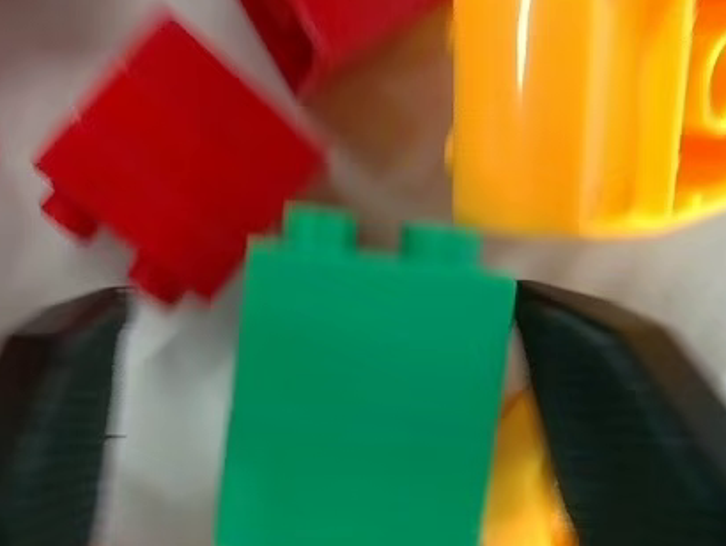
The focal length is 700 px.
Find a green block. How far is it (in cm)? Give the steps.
Location: (372, 353)
Edge pixels: (236, 379), (499, 416)
Size in pixels = √((499 - 236)² + (416 - 379)²) = 266 px
Physical size ≈ 3.4 cm
Distance = focal length · physical size / size in pixels = 700 · 3.4 / 266 = 8.9 cm
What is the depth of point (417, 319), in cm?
8.8
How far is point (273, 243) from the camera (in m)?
0.089
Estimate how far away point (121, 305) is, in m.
0.088
